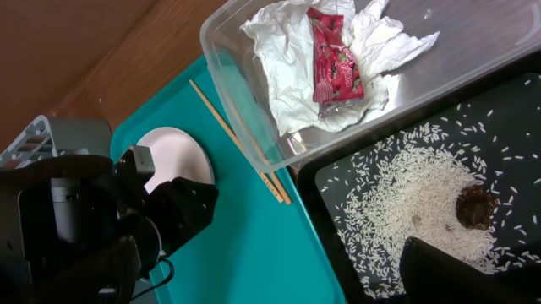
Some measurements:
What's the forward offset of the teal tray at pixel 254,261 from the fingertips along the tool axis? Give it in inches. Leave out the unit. 8.4
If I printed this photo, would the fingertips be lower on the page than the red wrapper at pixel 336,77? yes
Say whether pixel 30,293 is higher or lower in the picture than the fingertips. lower
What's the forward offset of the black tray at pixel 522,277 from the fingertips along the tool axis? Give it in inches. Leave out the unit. 4.5
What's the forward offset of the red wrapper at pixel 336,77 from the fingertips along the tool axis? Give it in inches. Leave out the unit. 8.9
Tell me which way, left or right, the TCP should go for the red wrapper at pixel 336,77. right
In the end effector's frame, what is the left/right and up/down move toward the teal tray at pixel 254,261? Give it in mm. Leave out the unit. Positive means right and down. (-20, 229)
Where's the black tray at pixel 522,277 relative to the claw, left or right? right
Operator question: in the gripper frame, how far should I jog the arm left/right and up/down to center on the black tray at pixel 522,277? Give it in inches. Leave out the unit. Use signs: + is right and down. (9.4, 5.7)
